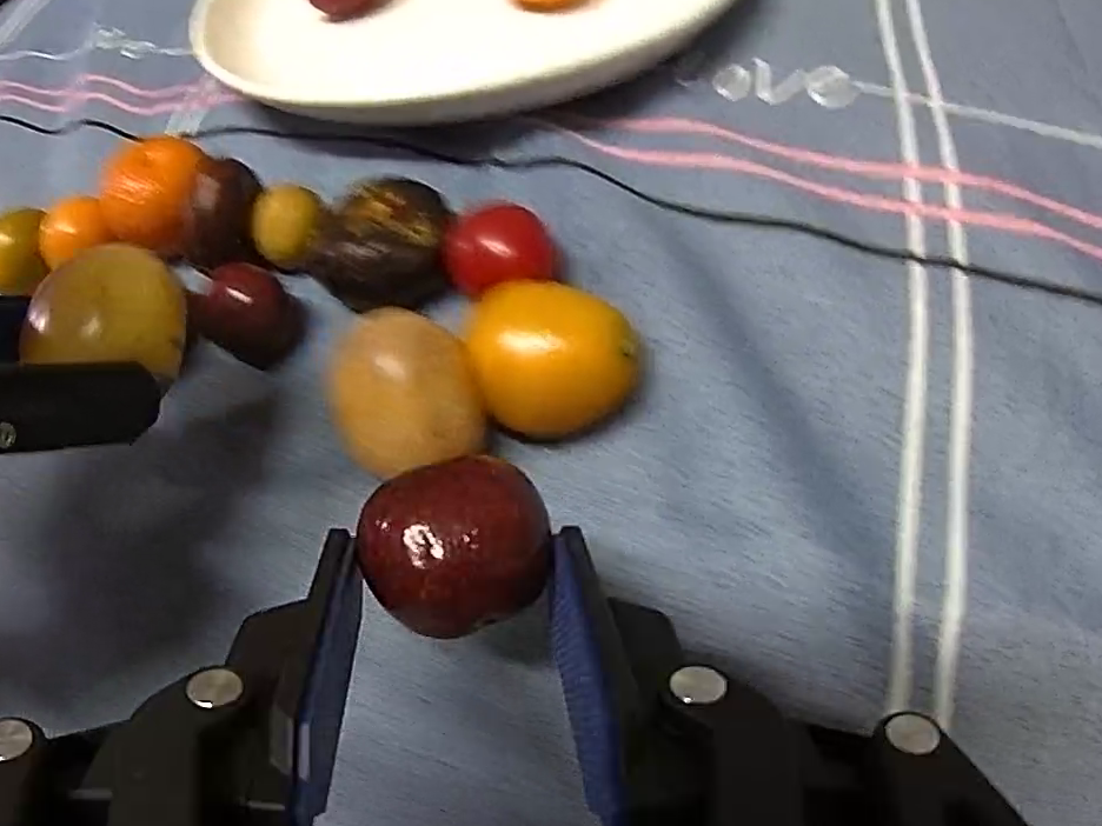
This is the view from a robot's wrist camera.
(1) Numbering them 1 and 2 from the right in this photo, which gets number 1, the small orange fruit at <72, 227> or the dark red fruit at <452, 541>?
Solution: the dark red fruit
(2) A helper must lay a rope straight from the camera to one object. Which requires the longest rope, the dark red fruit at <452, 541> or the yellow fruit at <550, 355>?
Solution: the yellow fruit
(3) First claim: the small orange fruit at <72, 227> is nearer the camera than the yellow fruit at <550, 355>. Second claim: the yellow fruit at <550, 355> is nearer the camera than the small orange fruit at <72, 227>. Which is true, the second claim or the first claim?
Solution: the second claim
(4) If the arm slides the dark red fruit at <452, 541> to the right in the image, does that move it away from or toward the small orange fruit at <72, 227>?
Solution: away from
